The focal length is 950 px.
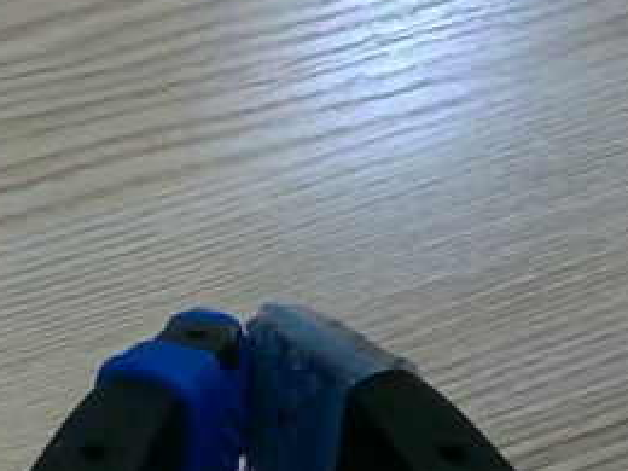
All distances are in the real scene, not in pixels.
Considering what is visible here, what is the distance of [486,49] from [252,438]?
0.108 meters

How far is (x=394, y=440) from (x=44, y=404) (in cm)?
9.6

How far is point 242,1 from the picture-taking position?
0.197 m

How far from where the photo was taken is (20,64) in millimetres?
187

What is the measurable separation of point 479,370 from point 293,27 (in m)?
0.077

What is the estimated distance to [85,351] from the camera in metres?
0.173

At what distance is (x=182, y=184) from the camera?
18.4 centimetres

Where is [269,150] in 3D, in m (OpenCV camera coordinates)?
(-0.009, -0.016, 0.189)

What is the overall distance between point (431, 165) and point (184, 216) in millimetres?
49

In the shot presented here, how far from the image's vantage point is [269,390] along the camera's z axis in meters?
0.118

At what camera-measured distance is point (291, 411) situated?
0.113 m

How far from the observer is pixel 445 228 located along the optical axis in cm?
18.9

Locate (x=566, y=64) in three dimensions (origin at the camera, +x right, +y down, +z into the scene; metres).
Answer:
(0.049, -0.034, 0.202)

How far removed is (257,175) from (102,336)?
0.143ft

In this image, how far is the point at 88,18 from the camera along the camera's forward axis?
0.628ft

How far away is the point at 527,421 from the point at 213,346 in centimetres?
8.8

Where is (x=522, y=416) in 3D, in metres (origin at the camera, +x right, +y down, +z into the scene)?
(0.038, 0.034, 0.181)

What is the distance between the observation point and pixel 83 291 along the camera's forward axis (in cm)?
17.6
